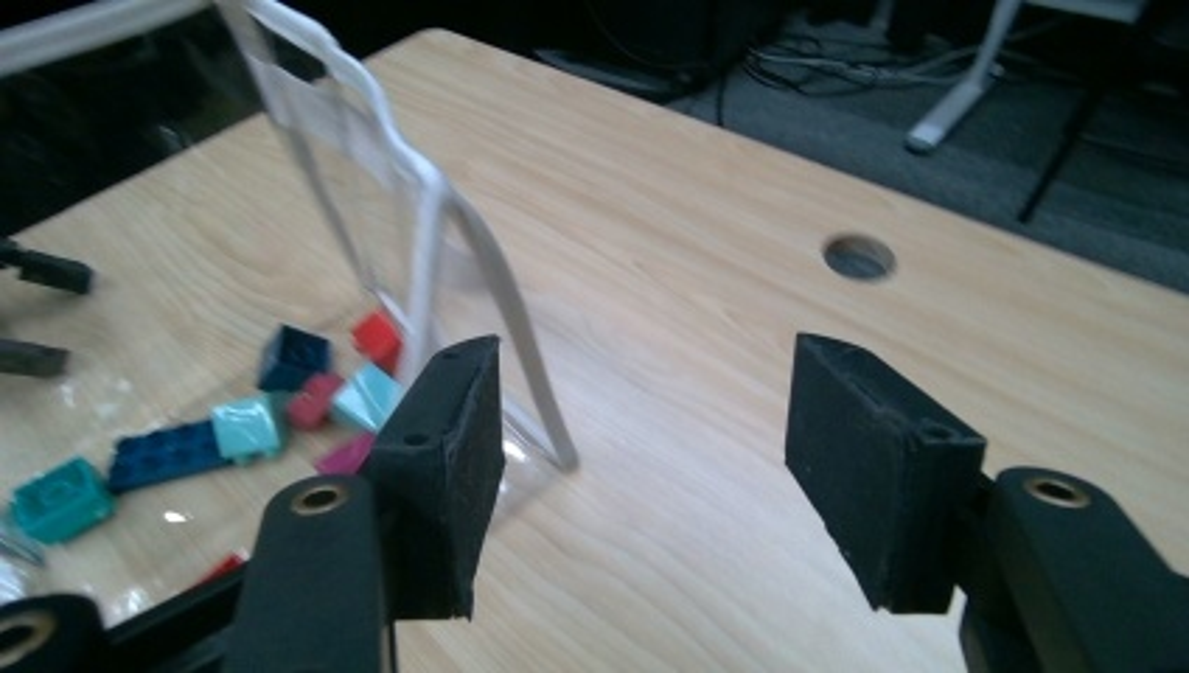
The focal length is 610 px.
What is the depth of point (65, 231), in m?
0.492
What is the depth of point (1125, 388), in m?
0.348
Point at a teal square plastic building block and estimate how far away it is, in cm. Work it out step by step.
Location: (63, 503)
Endpoints: (43, 473), (77, 535)
Size in the image = √((77 − 43)² + (535 − 473)²) = 71 px
Physical size ≈ 3.8 cm
Distance = focal length × physical size / size in the image = 610 × 3.8 / 71 = 32.6 cm
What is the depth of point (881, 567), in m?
0.072
